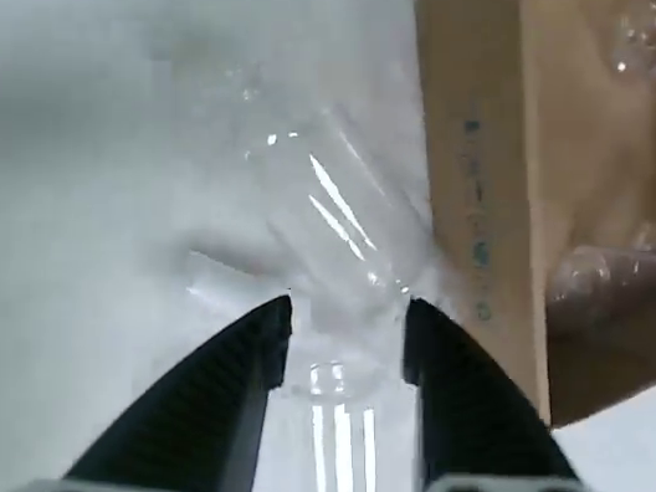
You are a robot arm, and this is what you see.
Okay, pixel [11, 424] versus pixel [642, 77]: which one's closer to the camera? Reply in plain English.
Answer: I'd say pixel [11, 424].
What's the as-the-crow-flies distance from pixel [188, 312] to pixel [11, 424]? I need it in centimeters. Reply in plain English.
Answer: About 6.2 cm apart.
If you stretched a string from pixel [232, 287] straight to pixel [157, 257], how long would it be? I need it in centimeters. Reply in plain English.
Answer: Straight line: 2.8 cm.
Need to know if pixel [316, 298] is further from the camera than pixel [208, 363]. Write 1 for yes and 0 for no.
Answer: 1
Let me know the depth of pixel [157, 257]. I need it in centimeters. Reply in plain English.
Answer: Approximately 19.1 cm.
